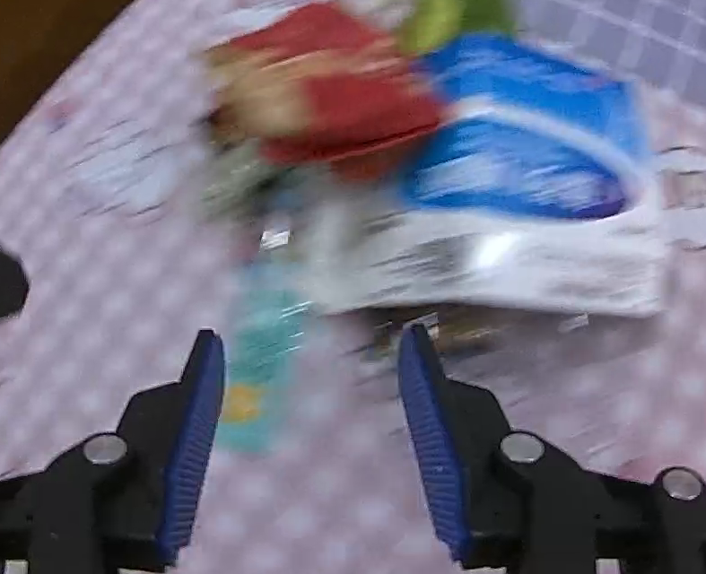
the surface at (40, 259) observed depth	0.29 meters
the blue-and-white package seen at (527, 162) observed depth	0.21 meters
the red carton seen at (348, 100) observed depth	0.20 meters
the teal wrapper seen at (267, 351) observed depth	0.25 meters
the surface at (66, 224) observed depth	0.30 meters
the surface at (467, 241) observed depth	0.20 meters
